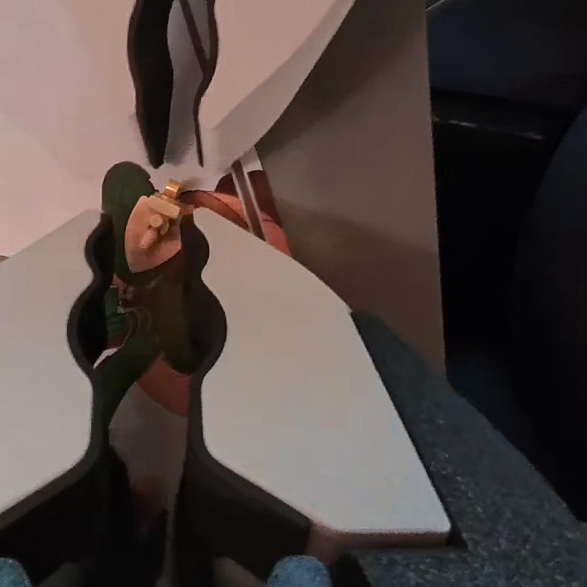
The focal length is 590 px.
Please determine whether the surface at 191,128 is closer to the camera than the surface at 581,185. Write 1 for yes and 0 for no.
1
Which one is more distant from the lens: the surface at 61,349 or the surface at 556,231?
the surface at 556,231
What is the depth value of the surface at 525,119?
0.284 metres
Find the distance between the surface at 44,132 and the surface at 556,231.
0.197 metres
Along the viewing direction, how far away is the surface at 44,132?
0.143 metres
Depth estimate for the surface at 133,146, please.
0.147 metres
